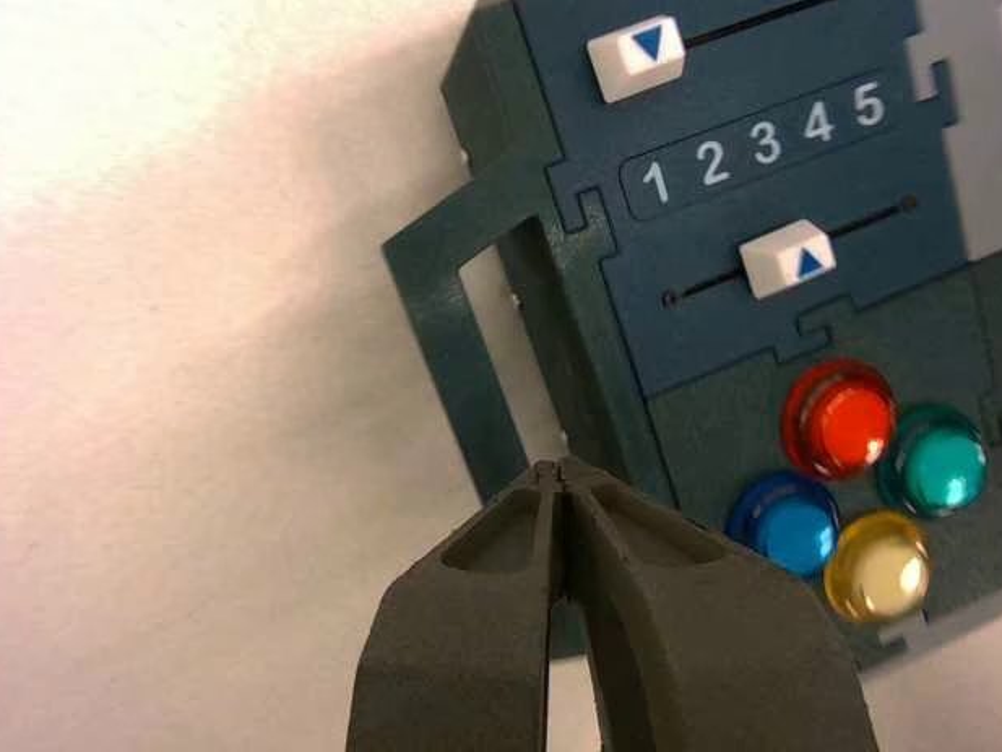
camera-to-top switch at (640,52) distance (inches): 6.0
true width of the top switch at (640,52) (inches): 0.8
